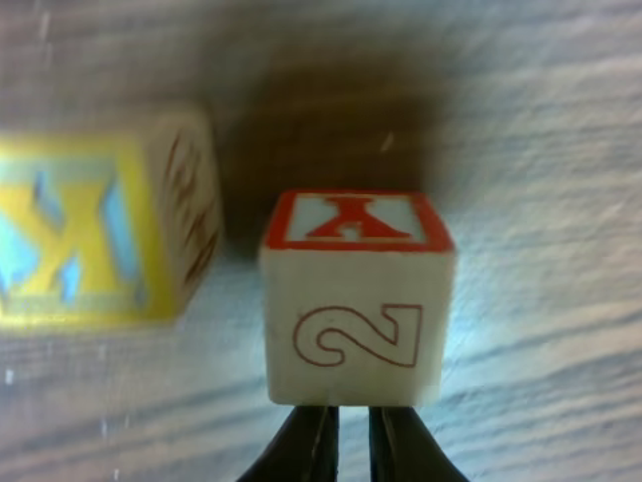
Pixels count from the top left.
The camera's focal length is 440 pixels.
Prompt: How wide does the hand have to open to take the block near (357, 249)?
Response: 29 millimeters

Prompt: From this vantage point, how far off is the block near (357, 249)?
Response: 66 millimeters

